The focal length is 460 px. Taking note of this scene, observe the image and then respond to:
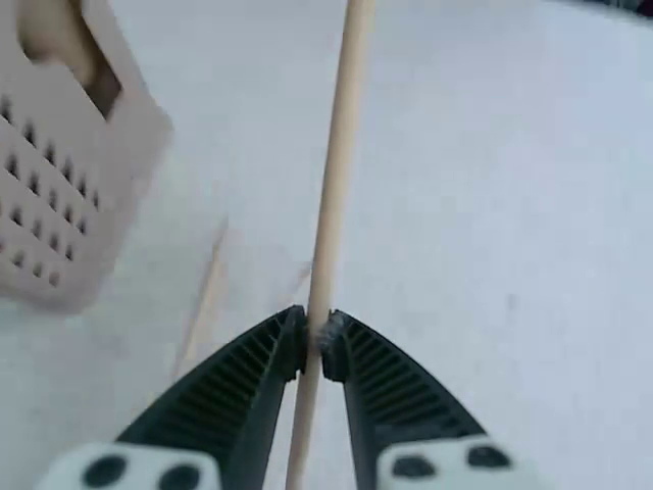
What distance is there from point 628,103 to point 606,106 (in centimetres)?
1.8

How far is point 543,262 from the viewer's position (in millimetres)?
326

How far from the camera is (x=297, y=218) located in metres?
0.331

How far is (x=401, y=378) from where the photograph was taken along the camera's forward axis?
0.100m

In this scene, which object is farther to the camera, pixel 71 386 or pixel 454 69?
pixel 454 69

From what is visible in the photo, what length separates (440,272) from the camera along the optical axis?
0.324 meters

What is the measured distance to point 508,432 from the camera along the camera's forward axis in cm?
30.1

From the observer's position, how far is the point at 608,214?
33.7 cm

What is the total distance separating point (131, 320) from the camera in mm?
308

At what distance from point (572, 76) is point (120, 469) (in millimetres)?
410

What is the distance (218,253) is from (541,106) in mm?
269

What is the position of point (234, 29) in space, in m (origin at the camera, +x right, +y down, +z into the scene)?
(-0.070, -0.170, 0.378)

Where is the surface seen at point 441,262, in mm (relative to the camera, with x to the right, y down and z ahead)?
(85, 17, 325)

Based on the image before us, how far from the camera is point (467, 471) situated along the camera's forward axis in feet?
0.244

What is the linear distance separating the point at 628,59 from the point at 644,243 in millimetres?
155
